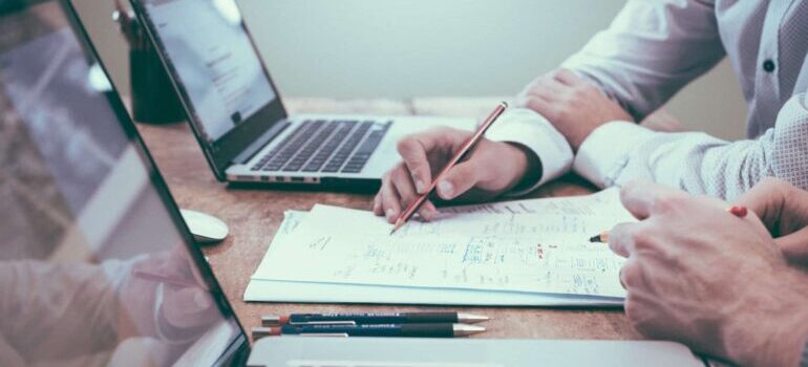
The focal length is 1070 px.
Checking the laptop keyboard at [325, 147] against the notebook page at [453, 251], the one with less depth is the notebook page.
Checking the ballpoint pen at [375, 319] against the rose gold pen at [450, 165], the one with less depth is the ballpoint pen.
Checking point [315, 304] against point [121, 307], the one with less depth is point [121, 307].
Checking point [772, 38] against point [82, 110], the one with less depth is point [82, 110].
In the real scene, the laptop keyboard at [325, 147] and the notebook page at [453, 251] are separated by 11 inches, point to point.
